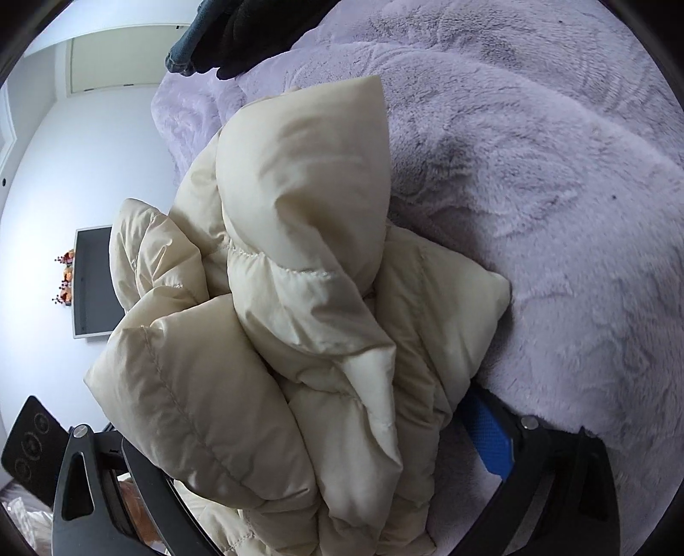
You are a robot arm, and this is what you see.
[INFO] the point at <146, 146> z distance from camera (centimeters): 131
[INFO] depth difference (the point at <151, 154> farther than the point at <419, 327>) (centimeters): 126
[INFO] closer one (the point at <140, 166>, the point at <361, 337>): point at <361, 337>
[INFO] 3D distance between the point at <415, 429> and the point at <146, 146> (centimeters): 215
